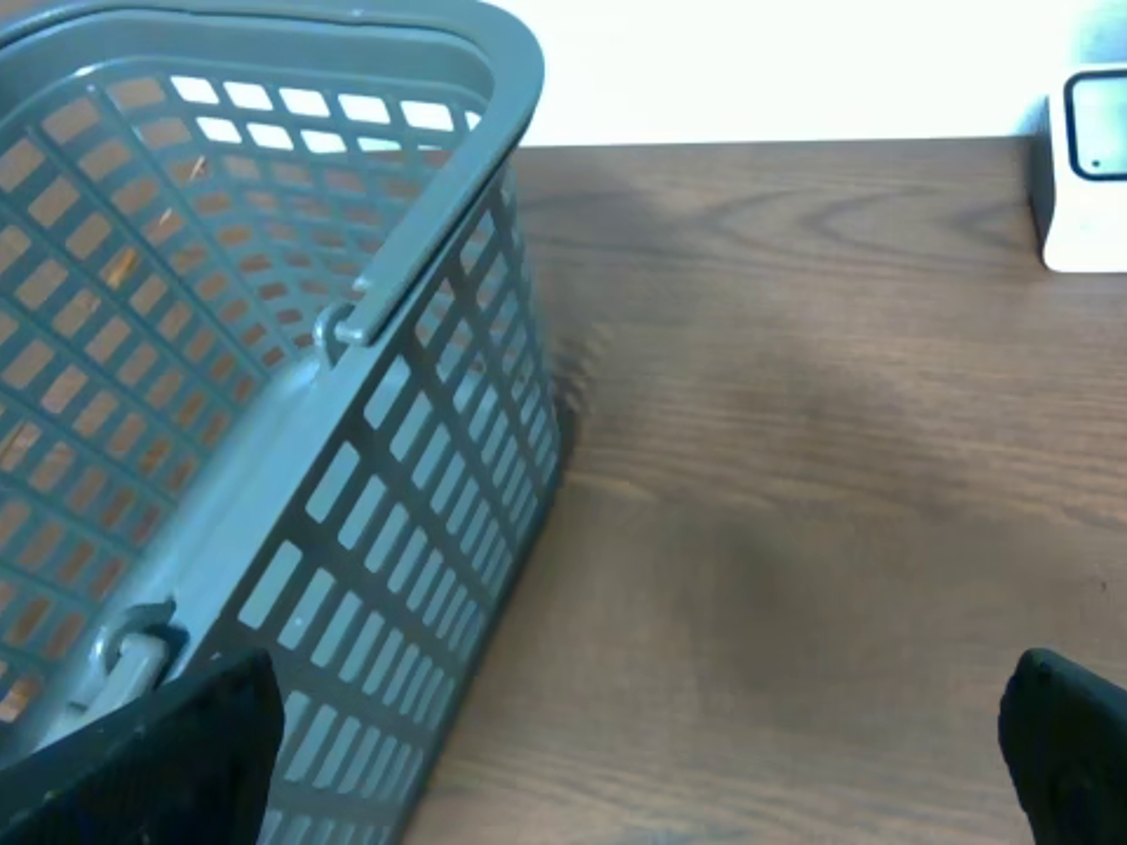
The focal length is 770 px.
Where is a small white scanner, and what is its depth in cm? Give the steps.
Pixel: (1116, 167)
Edges: (1115, 64), (1115, 271)
Size in the image = 271 - 64 = 207 px
Actual size ≈ 13.8 cm
Distance = focal length · actual size / size in the image = 770 · 13.8 / 207 = 51.3 cm
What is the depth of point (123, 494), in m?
0.474
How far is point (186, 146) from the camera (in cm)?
41.8
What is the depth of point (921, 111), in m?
0.612
